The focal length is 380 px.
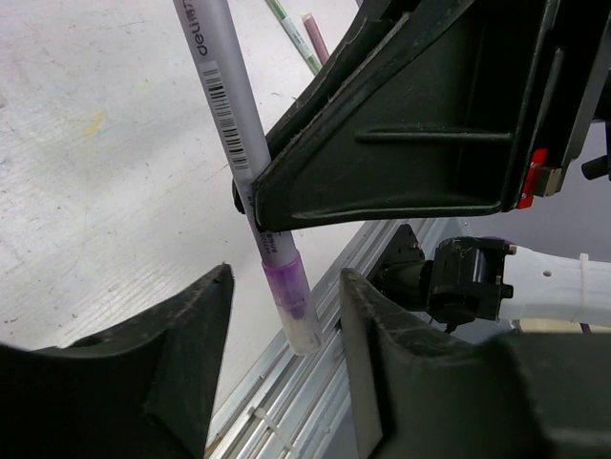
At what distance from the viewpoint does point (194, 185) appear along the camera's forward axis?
31.8cm

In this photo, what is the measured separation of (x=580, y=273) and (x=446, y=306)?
0.405 ft

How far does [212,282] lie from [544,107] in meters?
0.115

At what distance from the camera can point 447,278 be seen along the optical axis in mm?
385

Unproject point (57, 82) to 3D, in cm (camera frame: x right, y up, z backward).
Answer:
(-16.6, 10.3, -25.5)

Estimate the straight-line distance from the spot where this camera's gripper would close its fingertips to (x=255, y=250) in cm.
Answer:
20.7

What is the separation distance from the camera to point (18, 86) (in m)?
0.239

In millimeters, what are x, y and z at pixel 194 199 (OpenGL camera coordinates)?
(-88, 28, -316)

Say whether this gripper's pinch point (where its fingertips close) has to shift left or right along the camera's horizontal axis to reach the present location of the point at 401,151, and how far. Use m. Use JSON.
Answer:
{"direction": "right", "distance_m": 0.035}

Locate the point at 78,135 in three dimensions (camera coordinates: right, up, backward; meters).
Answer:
(-0.154, 0.068, -0.260)

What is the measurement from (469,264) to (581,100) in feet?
0.967

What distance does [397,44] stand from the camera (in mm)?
95

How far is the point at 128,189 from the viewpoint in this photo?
10.99 inches

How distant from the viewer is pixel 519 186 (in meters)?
0.115

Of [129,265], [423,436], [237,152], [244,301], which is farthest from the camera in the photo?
[244,301]

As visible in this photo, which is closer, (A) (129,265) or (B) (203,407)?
(B) (203,407)

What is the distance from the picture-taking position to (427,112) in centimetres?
10.8

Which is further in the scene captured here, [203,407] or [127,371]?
[203,407]

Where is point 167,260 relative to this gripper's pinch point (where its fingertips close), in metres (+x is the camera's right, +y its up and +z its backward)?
(-0.097, -0.005, -0.144)

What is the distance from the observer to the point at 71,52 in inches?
10.35

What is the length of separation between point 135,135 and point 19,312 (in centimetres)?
14.5

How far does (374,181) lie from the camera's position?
0.110 metres

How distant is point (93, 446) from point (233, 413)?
0.289m

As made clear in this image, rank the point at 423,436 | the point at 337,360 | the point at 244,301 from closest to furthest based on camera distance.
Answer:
the point at 423,436, the point at 244,301, the point at 337,360

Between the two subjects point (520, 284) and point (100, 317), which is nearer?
point (100, 317)

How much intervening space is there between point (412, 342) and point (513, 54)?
0.085m

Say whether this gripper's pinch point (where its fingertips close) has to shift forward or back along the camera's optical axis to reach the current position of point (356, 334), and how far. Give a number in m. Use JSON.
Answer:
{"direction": "back", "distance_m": 0.048}
